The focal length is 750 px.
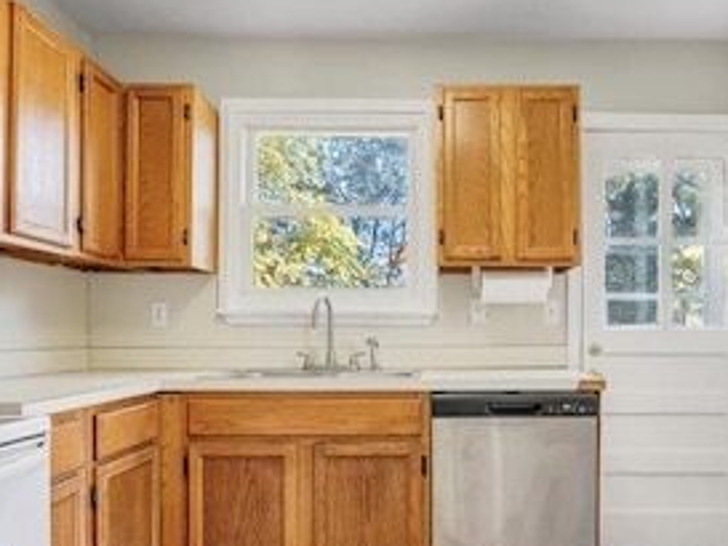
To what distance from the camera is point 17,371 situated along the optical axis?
294 cm

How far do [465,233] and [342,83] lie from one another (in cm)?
96

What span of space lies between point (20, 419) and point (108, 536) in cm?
79

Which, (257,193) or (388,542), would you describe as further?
(257,193)

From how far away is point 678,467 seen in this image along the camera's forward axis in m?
3.34

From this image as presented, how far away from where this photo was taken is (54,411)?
196cm

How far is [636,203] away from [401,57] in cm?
129

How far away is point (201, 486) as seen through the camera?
109 inches

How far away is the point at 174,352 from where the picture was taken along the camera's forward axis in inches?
139

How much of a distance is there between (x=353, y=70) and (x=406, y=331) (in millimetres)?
1225

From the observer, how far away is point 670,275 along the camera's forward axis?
3.44 meters

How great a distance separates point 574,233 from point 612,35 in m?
1.02

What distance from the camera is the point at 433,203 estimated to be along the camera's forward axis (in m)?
3.45

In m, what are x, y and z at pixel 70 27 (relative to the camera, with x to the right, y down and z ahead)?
(-1.23, -1.03, 3.51)

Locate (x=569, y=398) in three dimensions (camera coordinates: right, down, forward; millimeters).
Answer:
(766, 465, 2688)

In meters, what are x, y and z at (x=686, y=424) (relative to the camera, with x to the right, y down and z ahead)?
(1.53, 0.72, 3.37)

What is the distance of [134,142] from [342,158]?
903 millimetres

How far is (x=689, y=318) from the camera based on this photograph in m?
3.41

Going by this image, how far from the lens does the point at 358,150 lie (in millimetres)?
3587

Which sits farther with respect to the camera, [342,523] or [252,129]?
[252,129]
